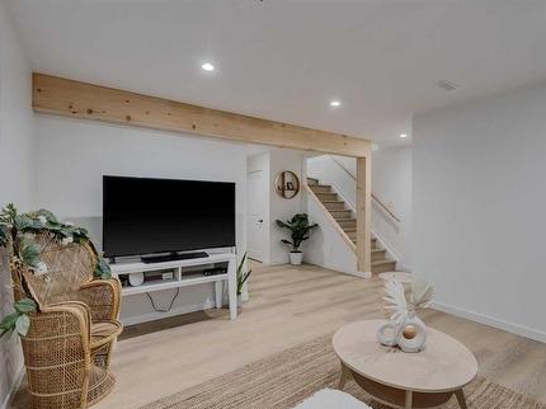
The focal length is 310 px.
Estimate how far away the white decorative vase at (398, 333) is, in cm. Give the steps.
Opposite edges: (376, 333), (426, 333)
Real size ~ 30.4 cm
Apparent size = 426 - 376 = 50 px
Distance from the camera = focal length * real size / apparent size = 310 * 30.4 / 50 = 188.5 cm
